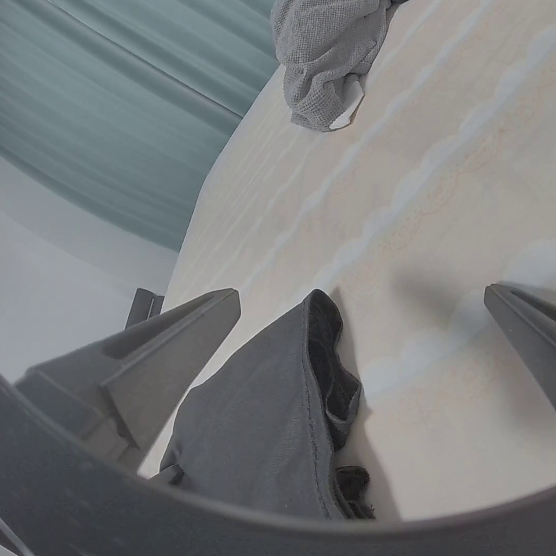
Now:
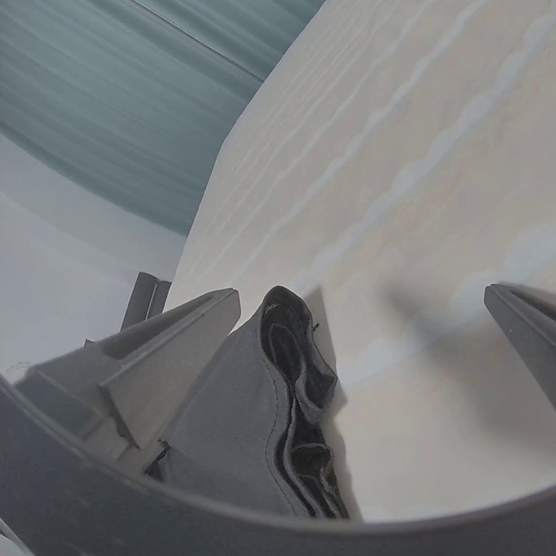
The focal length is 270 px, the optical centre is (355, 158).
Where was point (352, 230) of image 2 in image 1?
[213, 368]
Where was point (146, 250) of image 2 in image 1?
[143, 267]
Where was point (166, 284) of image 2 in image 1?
[160, 298]
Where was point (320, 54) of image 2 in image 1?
[252, 154]
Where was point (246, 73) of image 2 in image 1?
[225, 110]
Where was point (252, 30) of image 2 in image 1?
[228, 70]
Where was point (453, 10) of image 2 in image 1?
[279, 226]
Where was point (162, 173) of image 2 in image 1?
[154, 197]
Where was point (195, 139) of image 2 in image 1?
[183, 167]
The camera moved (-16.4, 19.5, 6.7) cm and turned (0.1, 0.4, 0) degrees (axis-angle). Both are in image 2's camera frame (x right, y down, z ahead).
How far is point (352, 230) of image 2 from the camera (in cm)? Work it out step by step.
In image 1: (213, 368)
Lens distortion: too large to triangulate
Estimated depth ≈ 17.2 cm
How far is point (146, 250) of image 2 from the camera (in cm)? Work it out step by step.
In image 1: (143, 267)
Lens distortion: too large to triangulate
Estimated depth ≈ 179.2 cm
